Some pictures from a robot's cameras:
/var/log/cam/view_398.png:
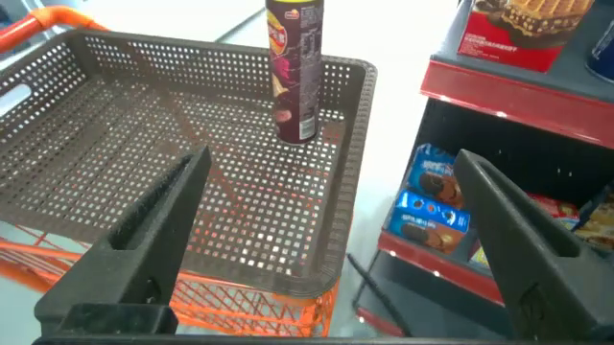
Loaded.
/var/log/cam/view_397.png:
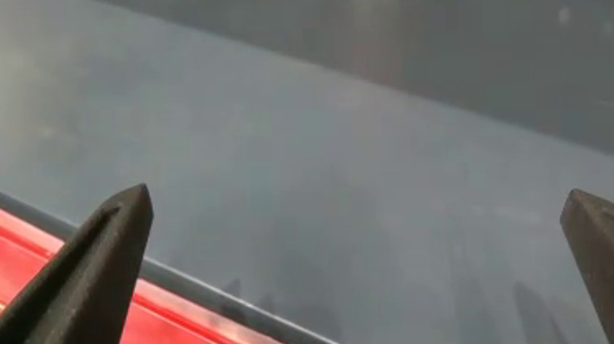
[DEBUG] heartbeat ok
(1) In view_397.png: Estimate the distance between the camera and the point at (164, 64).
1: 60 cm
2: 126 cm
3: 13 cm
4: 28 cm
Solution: 4
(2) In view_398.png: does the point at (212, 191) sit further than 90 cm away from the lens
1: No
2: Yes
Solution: 1
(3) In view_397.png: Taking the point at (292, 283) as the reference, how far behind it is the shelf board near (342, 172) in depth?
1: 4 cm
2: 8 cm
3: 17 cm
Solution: 1
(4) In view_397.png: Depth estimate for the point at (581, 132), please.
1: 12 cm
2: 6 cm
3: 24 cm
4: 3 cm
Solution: 3
